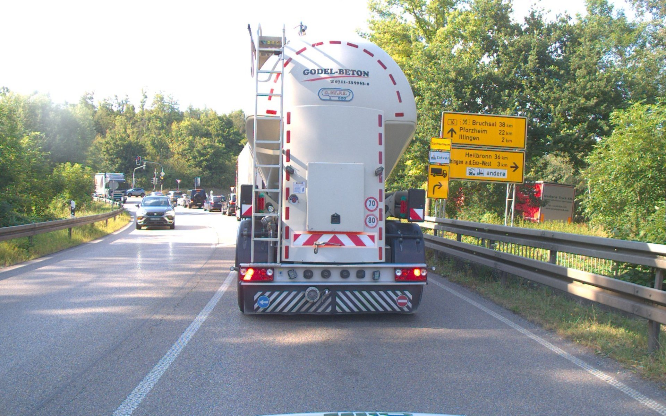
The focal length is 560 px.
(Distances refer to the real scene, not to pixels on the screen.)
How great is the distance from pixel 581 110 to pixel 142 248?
18.3m

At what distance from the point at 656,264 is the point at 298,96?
537cm

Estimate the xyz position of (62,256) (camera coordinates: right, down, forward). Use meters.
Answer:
(-7.41, 1.32, 15.03)

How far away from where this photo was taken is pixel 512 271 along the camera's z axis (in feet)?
30.1

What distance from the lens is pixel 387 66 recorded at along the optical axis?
766 centimetres

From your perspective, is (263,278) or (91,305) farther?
(91,305)

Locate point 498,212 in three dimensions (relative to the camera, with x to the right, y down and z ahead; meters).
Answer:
(6.69, 0.30, 23.38)

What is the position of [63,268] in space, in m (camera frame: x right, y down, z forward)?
(-6.14, 1.36, 12.49)

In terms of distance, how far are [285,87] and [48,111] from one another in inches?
1783

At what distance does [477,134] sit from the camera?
17781mm

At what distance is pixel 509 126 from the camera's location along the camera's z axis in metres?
17.8

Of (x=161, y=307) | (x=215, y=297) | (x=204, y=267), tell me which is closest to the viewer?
(x=161, y=307)

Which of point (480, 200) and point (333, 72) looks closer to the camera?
point (333, 72)

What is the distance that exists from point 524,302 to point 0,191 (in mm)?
16697

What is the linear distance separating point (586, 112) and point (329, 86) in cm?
1944

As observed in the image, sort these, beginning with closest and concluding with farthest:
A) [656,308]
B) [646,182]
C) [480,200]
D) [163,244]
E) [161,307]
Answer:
[656,308] → [161,307] → [646,182] → [163,244] → [480,200]

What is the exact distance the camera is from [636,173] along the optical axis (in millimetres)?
16192

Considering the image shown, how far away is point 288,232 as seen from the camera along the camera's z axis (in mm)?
7196

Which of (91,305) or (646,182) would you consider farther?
(646,182)

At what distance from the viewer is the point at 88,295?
28.6ft

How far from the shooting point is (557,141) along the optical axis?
23.2m

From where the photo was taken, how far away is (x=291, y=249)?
7.19 m

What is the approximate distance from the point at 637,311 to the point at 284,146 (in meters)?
4.67
